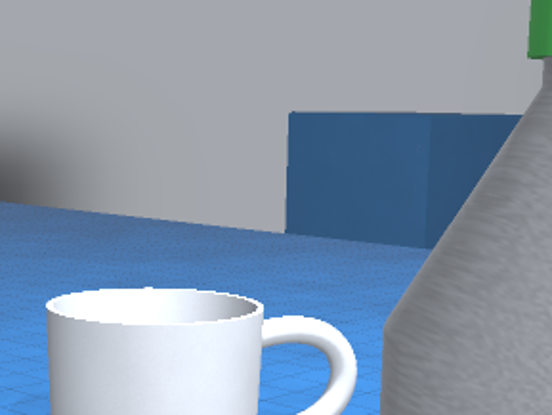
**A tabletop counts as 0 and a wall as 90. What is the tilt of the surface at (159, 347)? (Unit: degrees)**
88 deg

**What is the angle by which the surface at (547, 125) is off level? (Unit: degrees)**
59 deg

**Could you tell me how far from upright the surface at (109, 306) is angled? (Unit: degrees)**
2 deg

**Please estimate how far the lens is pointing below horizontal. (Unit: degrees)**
5 deg

